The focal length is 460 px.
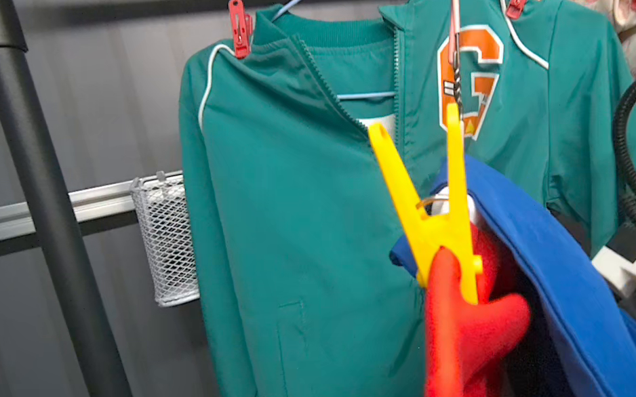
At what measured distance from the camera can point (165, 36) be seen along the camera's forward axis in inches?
23.17

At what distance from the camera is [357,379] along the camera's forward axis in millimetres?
390

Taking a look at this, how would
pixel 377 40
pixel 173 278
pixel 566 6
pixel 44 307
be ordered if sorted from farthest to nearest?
1. pixel 44 307
2. pixel 173 278
3. pixel 377 40
4. pixel 566 6

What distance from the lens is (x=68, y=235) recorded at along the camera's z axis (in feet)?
1.18

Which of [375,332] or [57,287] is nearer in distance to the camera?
[57,287]

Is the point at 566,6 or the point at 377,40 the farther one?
the point at 377,40

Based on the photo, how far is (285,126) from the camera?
1.389 feet

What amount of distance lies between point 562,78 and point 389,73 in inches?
6.20

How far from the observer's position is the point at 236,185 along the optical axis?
0.43m

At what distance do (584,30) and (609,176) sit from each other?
12.0 centimetres

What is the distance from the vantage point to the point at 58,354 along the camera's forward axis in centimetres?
57.5

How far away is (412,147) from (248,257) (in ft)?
0.55

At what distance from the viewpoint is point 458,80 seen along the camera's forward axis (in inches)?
14.57

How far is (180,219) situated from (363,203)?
174mm

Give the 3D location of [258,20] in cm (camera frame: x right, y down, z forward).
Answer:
(-4.5, -14.2, 41.4)

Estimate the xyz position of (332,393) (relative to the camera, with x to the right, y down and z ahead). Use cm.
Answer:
(1.6, 15.1, 39.3)

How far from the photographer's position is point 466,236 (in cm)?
14.2
